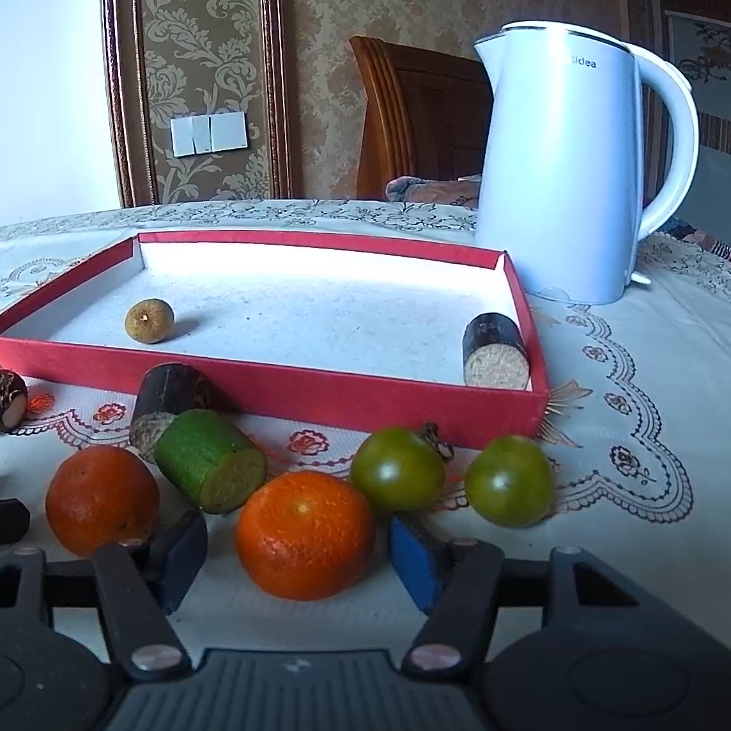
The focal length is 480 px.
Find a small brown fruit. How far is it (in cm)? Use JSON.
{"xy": [149, 321], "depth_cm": 27.7}
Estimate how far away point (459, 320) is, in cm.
29.7
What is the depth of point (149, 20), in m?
0.72
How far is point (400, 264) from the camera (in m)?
0.34
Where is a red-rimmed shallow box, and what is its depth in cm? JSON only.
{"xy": [337, 330], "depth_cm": 29.0}
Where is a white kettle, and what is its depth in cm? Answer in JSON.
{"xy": [560, 197], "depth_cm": 30.5}
